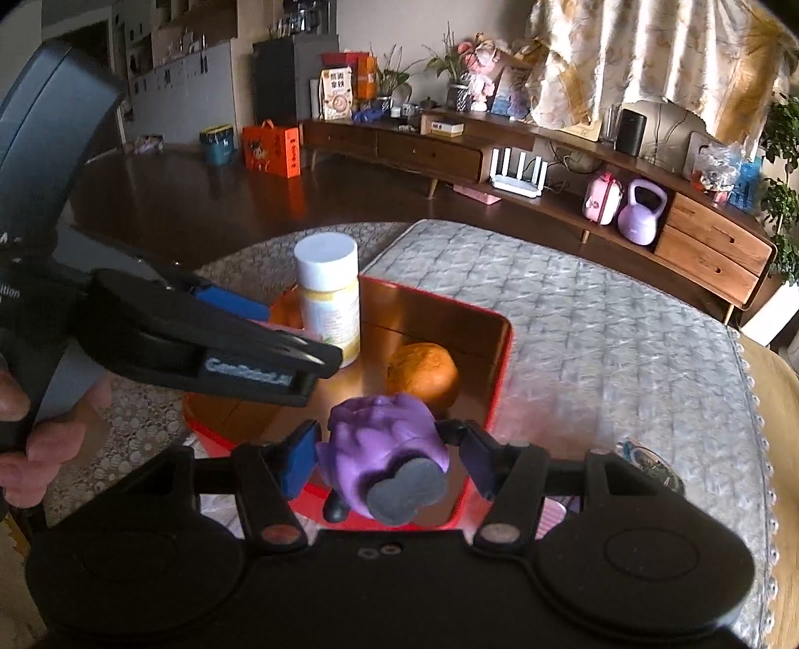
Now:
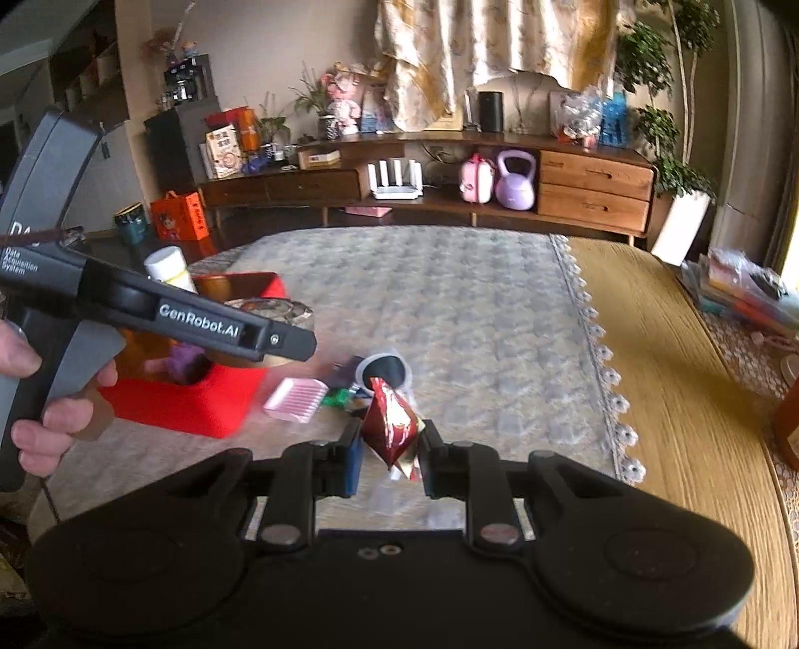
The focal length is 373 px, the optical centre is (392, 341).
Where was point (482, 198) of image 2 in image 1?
[603, 220]
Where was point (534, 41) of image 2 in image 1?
[691, 77]
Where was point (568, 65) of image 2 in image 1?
[717, 112]
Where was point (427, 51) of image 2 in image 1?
[581, 51]
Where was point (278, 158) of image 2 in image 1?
[394, 114]
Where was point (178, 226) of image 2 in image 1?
[268, 158]
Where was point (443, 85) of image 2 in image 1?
[591, 91]
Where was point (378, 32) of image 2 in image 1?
[535, 15]
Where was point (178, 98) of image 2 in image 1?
[296, 27]
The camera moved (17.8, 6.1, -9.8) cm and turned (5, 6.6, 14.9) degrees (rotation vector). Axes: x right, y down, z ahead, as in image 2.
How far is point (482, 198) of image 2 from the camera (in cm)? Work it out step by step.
Same point in image 1: (603, 220)
Lens distortion: too large to triangulate
Depth ≈ 153.9 cm
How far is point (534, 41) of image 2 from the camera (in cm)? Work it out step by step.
Same point in image 1: (691, 77)
Lens distortion: too large to triangulate
Depth ≈ 111.4 cm
